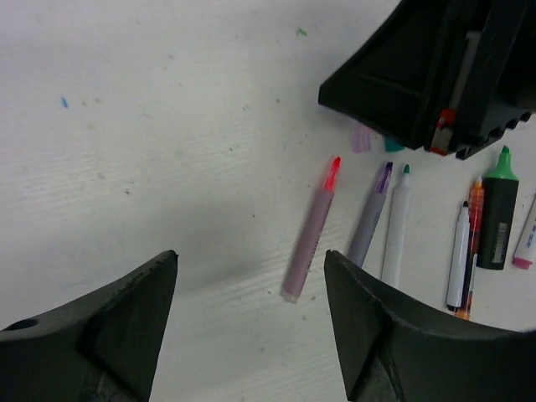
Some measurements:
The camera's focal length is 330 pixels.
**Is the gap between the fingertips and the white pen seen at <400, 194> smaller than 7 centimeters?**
No

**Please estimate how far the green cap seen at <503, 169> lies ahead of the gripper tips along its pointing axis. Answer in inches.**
About 4.4 inches

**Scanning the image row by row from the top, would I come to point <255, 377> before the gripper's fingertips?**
No

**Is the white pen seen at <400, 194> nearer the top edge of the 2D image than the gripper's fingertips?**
Yes

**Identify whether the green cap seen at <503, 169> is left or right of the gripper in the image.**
Right

